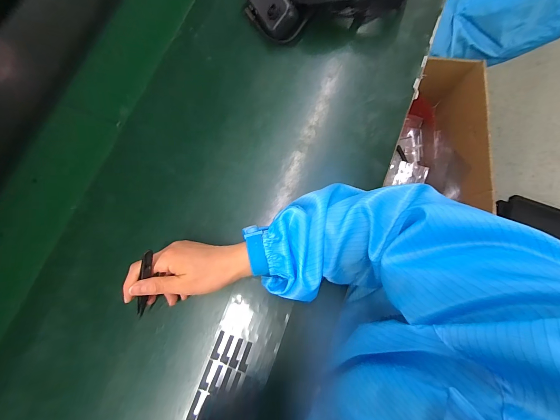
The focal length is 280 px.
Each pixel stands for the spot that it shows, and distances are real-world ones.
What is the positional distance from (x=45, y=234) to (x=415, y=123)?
0.917 metres

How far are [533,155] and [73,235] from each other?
1.479 m

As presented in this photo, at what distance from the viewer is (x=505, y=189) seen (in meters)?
1.052

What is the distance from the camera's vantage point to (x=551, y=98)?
3.932 ft

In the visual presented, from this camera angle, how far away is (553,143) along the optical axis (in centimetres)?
108.9

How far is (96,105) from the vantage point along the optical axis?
1.398 feet

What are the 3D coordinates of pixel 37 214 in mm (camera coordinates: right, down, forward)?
(-342, 7, 388)

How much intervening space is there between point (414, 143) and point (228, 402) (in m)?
0.830

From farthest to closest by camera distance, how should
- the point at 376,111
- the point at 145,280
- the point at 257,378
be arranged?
the point at 376,111
the point at 257,378
the point at 145,280

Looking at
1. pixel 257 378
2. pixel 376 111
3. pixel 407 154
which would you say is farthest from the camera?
pixel 407 154

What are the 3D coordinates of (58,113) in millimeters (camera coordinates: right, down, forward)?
(-344, -150, 428)

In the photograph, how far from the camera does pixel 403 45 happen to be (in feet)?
1.448

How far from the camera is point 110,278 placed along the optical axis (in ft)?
1.214

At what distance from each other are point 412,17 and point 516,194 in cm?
93.6

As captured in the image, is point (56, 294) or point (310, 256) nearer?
point (310, 256)

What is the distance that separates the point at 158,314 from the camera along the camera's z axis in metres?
0.364

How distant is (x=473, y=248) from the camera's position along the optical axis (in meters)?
0.236

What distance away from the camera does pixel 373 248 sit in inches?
11.51

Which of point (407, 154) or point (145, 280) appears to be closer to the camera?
point (145, 280)

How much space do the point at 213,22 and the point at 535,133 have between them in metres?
1.286

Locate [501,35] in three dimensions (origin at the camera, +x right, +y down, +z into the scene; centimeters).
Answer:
(52.7, -41.4, 65.4)

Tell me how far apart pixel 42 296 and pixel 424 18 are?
0.712 metres

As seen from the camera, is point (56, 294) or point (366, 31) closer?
point (56, 294)
